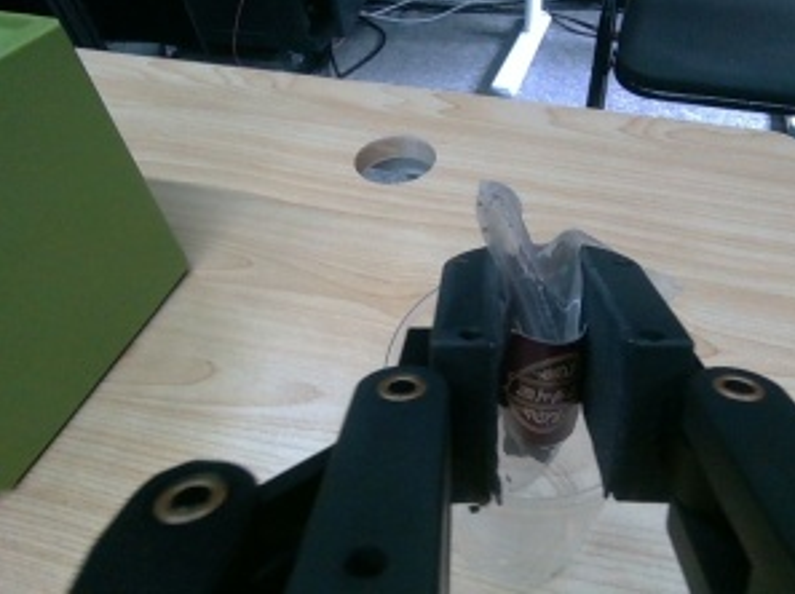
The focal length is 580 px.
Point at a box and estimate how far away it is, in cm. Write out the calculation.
Pixel: (46, 255)
Endpoints: (49, 20), (49, 440)
Apparent size = 440 − 20 = 420 px
Real size ≈ 15.7 cm
Depth = focal length × real size / apparent size = 580 × 15.7 / 420 = 21.7 cm
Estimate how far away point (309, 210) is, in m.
0.328
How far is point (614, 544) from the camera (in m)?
0.201
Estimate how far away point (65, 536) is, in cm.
20.6
